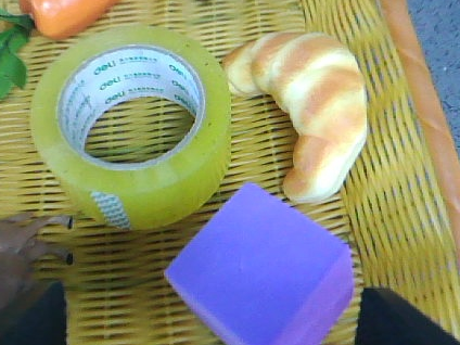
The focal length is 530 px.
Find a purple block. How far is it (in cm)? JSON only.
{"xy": [264, 275], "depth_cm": 23.0}
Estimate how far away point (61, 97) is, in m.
0.30
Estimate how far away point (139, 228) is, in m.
0.31
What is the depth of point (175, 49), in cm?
31.1
